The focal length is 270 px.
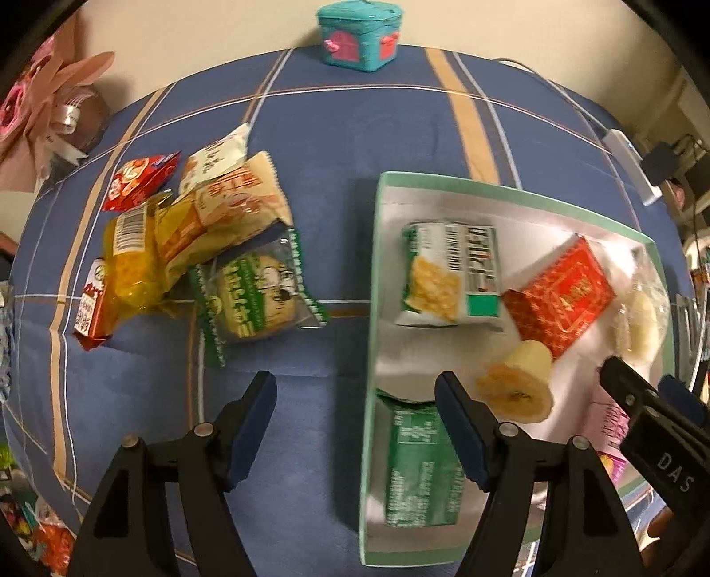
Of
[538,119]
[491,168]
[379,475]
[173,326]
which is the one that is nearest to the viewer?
[379,475]

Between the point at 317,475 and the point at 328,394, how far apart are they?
0.052m

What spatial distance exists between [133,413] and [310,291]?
17.2 cm

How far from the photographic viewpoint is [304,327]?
15.4 centimetres

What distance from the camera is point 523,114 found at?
0.676 feet

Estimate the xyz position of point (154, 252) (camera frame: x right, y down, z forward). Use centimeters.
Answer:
(-13.4, -3.6, 14.6)

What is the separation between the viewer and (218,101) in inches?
8.71

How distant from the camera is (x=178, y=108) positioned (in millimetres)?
229

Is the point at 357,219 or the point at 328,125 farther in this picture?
the point at 328,125

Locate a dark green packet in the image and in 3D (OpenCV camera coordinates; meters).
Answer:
(422, 462), at (0.033, 0.076, 0.114)

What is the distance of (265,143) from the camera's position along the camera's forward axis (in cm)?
19.5

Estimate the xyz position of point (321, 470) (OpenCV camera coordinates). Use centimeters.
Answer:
(-1.9, 9.8, 14.0)

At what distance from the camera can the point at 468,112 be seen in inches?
7.94

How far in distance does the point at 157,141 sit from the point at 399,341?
0.337 m

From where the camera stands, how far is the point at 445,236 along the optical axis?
0.142 metres

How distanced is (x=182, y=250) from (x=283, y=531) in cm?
19.0

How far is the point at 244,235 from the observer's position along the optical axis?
162 millimetres

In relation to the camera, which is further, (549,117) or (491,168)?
(549,117)
